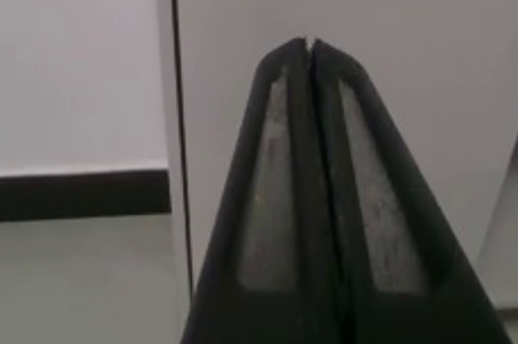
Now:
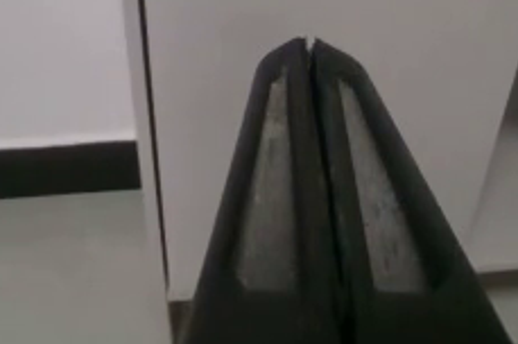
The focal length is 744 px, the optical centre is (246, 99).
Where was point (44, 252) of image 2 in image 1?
[76, 273]
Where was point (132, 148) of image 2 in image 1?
[163, 175]
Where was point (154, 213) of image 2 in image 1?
[188, 251]
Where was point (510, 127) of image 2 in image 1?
out of view
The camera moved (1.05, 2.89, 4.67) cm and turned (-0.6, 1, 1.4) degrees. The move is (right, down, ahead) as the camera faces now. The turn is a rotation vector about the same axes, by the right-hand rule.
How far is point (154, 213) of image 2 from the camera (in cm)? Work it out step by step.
Match in image 1: (188, 251)
Lens distortion: small
With the camera's turn undone = (188, 251) rotated by (0.6, -1, -1.4) degrees = (179, 245)
Shift in y = 245 - 213 = 32 px
Pixels from centre = 245 - 99 = 146 px
Depth = (focal length * move down - pixels from centre * move ahead) / shift = (744 * 2.89 - 146 * 4.67) / 32 = (2150.16 - 681.82) / 32 = 1468.34 / 32 = 45.9 cm
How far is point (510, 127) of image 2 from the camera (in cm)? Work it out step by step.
Match in image 1: out of view, so can't triangulate
Depth ~ 68.9 cm
